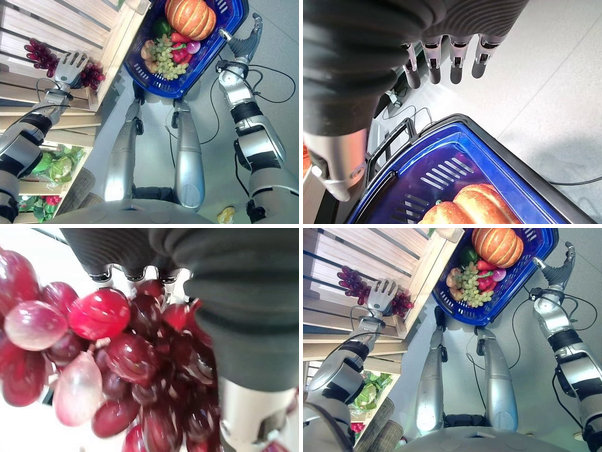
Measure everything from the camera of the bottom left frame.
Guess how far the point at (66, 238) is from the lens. 0.084 metres
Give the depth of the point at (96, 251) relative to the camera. 0.090 metres
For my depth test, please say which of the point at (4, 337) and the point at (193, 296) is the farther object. The point at (4, 337)
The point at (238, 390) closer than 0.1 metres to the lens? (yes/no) Yes
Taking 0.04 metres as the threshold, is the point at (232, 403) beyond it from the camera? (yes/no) Yes
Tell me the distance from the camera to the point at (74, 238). 0.081 metres
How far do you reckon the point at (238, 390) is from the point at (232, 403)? 0.007 metres
